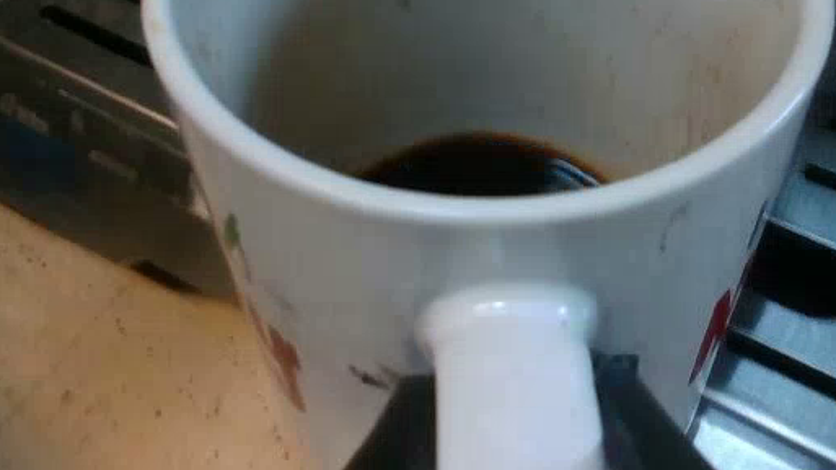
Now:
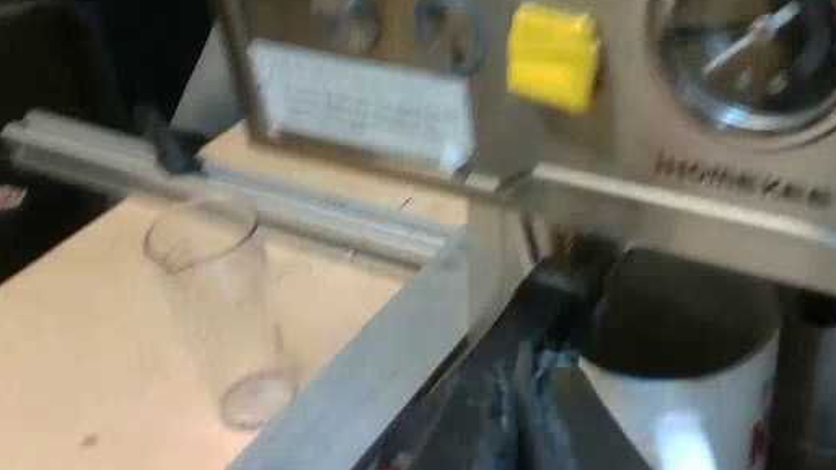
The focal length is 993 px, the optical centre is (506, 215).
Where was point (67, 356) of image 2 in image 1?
out of view
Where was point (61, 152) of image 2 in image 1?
out of view
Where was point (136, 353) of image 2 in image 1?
out of view
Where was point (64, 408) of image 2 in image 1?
out of view
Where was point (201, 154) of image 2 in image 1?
out of view
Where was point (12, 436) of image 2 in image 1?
out of view
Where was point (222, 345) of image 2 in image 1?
out of view
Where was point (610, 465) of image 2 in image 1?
on the gripper
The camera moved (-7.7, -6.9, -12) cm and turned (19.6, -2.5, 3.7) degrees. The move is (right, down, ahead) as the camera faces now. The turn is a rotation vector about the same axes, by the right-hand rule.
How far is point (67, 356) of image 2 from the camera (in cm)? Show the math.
Same point in image 1: out of view, so can't triangulate
Depth ≈ 58.8 cm
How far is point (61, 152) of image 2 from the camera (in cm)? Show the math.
Same point in image 1: out of view, so can't triangulate
Depth ≈ 82.4 cm
